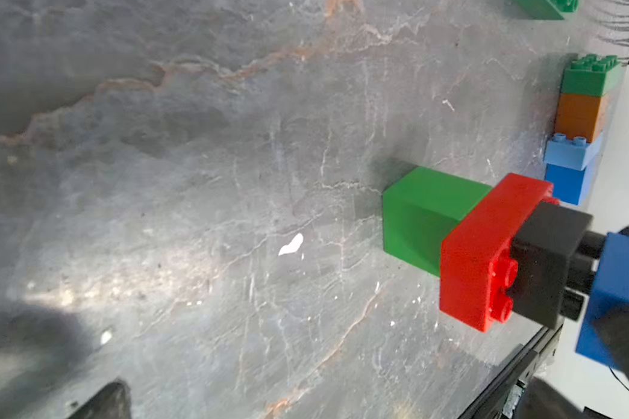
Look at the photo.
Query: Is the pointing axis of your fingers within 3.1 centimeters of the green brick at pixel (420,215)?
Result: No.
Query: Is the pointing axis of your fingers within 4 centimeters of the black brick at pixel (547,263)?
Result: No.
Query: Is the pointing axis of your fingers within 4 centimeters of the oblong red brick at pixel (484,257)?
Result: No.
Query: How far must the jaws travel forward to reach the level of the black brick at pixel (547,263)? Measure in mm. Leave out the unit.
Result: 50
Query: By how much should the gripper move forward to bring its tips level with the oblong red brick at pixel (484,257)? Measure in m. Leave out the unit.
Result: 0.050
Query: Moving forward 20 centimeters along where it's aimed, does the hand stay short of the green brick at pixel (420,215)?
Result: No.
